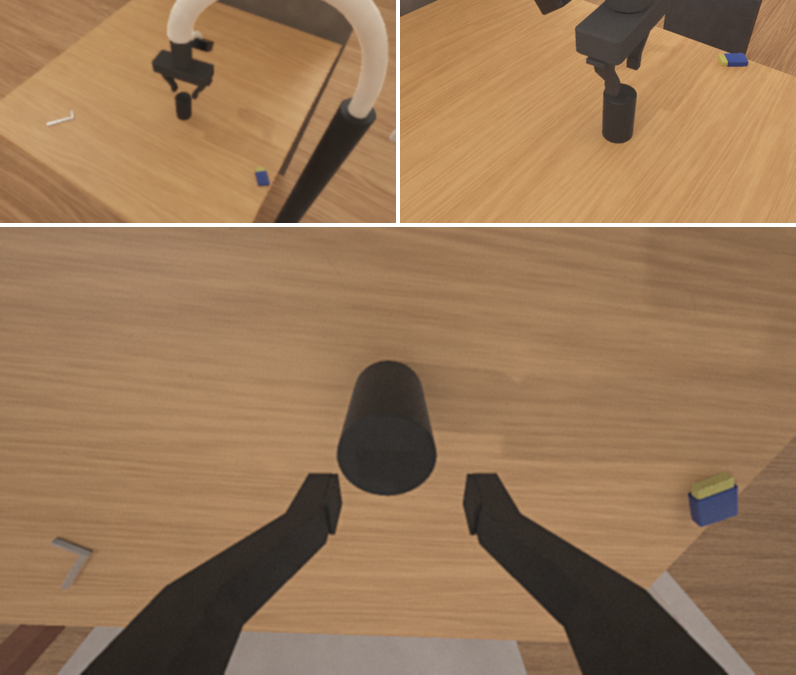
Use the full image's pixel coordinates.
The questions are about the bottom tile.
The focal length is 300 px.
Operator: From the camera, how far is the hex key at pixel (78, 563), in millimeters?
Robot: It's roughly 249 mm from the lens.
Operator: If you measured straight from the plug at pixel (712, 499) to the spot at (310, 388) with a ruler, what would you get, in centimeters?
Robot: Close to 29.0 cm.
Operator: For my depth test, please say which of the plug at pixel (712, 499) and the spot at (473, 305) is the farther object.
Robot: The plug at pixel (712, 499), by depth.
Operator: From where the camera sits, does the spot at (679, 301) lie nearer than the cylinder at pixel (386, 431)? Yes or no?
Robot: no
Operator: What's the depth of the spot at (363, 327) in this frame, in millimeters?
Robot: It's 156 mm away.
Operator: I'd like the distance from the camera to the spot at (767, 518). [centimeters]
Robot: The spot at (767, 518) sits about 158.9 cm away.
